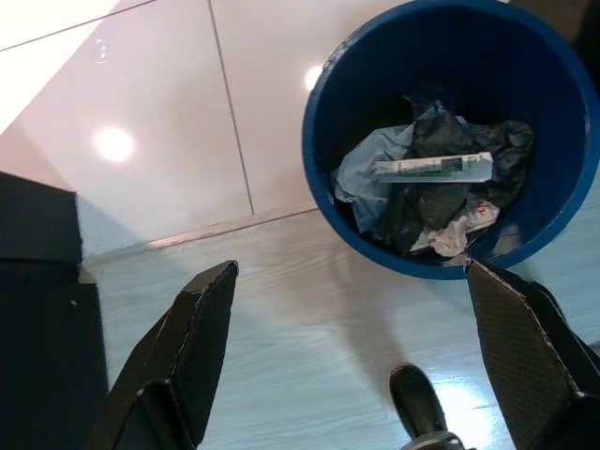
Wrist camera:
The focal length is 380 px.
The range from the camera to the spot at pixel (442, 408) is 0.607 metres.
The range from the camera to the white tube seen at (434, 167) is 0.453 metres.
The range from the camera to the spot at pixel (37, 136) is 0.786 metres.
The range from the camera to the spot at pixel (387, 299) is 0.636 metres.
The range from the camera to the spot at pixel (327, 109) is 0.431 metres.
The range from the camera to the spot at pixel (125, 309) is 0.701 metres.
